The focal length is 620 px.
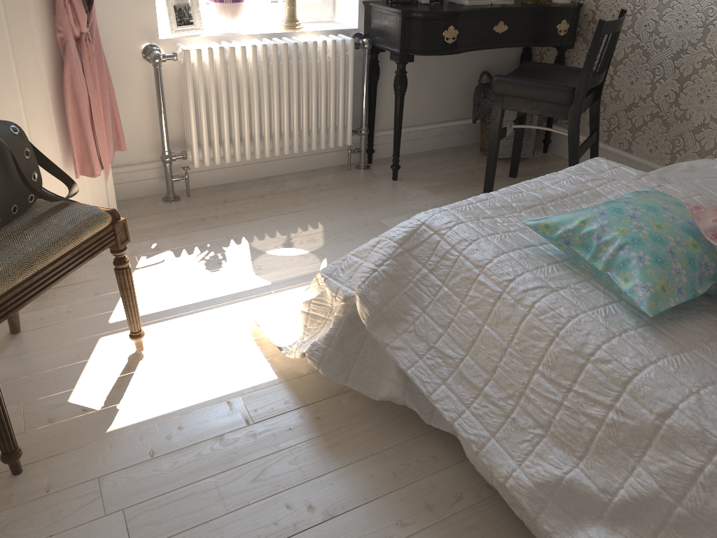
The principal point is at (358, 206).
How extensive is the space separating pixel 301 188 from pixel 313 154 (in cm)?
28

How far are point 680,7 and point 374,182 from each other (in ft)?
5.18

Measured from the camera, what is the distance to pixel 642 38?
2.92 meters

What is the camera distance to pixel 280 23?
2.92m

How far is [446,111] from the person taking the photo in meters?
3.48

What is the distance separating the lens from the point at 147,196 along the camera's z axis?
2.82 m

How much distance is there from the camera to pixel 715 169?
1.96 meters

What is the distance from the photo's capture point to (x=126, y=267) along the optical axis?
170 cm

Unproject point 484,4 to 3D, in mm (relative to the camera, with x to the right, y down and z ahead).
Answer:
(611, -977, 2986)

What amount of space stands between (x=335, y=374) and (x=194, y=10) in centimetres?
184

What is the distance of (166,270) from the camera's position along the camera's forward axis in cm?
223

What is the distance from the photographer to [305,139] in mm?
2927

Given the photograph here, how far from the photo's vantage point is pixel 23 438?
1.50 meters

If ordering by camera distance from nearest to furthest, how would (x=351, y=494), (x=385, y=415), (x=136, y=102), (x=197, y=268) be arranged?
(x=351, y=494)
(x=385, y=415)
(x=197, y=268)
(x=136, y=102)

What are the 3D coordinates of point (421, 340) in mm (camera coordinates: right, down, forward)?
(146, 309, 1423)

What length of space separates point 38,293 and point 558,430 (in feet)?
3.75

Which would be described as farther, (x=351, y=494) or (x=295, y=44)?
(x=295, y=44)

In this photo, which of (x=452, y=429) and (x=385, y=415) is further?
(x=385, y=415)

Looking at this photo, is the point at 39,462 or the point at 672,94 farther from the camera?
the point at 672,94

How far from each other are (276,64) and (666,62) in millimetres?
1776

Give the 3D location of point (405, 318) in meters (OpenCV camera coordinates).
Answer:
(0.11, 0.27, 1.48)

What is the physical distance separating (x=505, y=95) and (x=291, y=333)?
144 cm

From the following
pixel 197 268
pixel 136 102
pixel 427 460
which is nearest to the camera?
pixel 427 460
